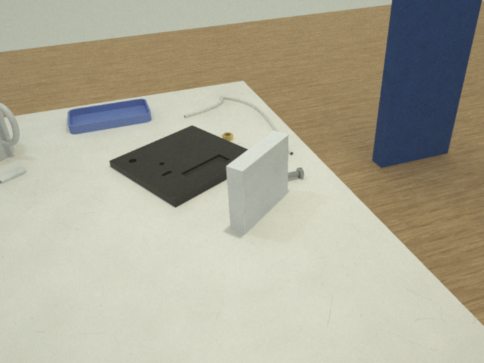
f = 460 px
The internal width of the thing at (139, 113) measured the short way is 74mm.
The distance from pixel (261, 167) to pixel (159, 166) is 197mm.
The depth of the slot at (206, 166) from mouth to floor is 3mm.
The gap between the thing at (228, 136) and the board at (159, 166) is 8mm.
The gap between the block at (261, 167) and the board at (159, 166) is 65mm.
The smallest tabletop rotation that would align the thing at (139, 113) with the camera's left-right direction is 18 degrees.
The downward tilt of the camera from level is 32 degrees.
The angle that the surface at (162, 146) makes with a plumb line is 90 degrees.
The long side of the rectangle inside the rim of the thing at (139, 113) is 138mm.
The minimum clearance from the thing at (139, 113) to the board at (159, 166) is 90mm.
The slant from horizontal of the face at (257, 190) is 90 degrees.
